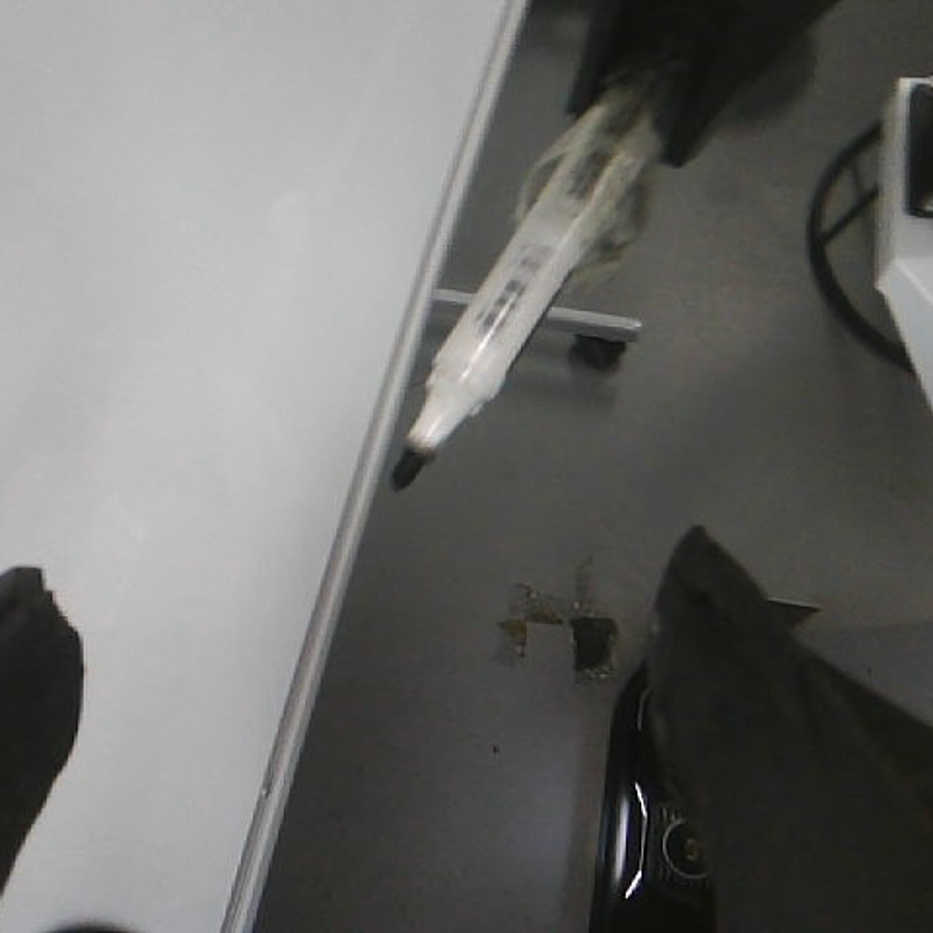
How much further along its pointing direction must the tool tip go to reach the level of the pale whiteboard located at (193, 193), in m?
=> 0.331
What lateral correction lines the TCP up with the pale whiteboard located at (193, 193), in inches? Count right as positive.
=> -2.7
